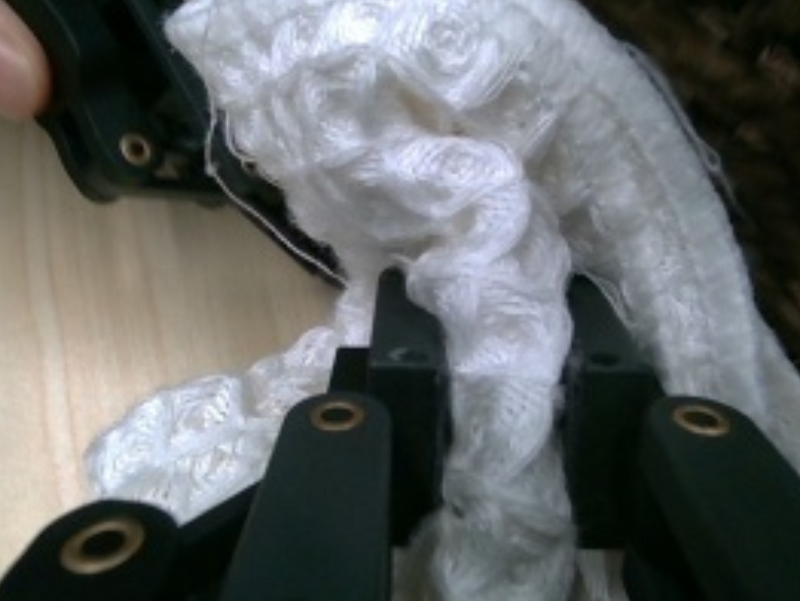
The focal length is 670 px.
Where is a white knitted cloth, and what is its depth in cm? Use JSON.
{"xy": [465, 135], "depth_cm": 8.6}
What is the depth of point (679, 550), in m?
0.060
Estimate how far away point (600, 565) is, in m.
0.082
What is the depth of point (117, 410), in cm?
14.8
